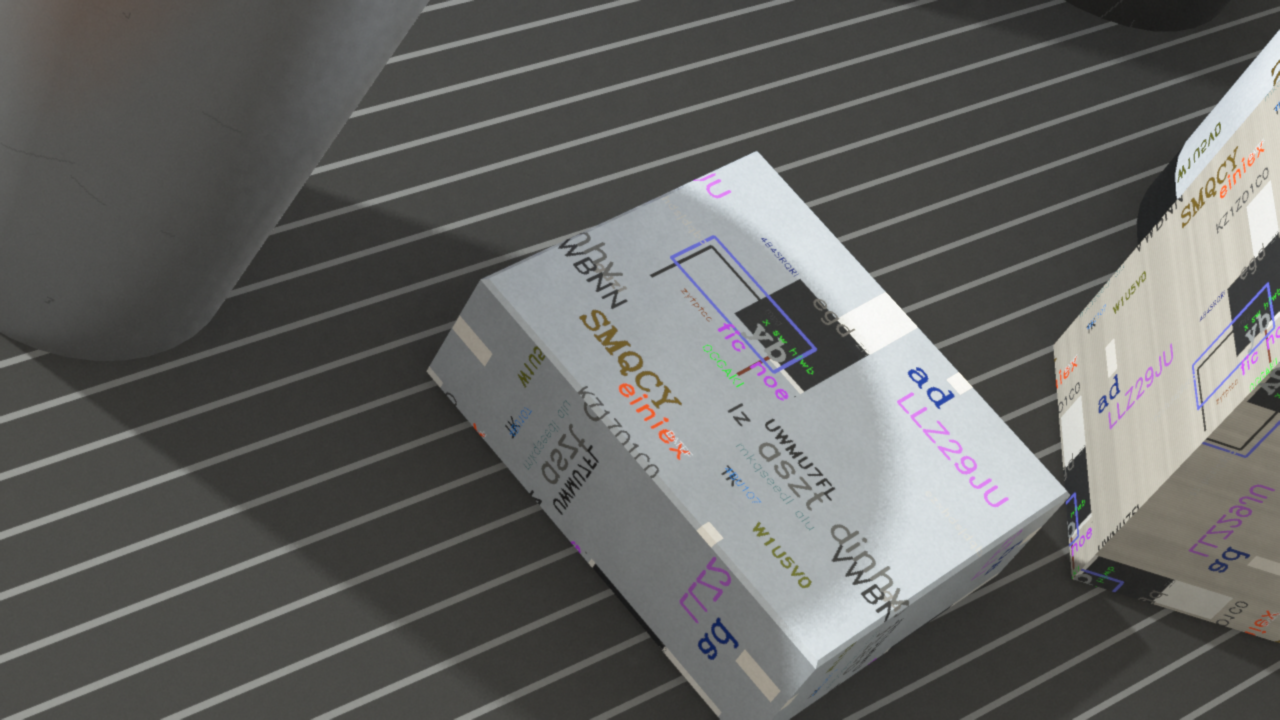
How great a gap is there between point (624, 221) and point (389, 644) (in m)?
0.086

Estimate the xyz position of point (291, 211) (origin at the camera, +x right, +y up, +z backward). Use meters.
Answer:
(-0.060, 0.025, -0.467)

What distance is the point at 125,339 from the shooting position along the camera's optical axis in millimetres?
427

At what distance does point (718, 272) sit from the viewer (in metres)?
0.462

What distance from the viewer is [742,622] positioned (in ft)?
1.397

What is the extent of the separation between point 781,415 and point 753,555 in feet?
0.101

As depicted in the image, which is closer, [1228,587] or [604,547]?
[604,547]

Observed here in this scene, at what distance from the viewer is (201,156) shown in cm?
38.8

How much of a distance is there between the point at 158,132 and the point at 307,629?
3.24 inches

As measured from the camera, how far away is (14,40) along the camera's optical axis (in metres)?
0.380

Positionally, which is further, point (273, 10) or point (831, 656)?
point (831, 656)

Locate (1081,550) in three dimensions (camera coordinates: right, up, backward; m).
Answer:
(0.079, -0.034, -0.490)

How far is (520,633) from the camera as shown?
1.419 ft

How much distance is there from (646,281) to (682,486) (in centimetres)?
4.1

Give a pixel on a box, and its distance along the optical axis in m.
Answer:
(744,437), 0.441 m

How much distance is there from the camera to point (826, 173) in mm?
531

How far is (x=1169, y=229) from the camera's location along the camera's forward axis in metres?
0.495

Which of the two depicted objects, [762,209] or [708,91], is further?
[708,91]
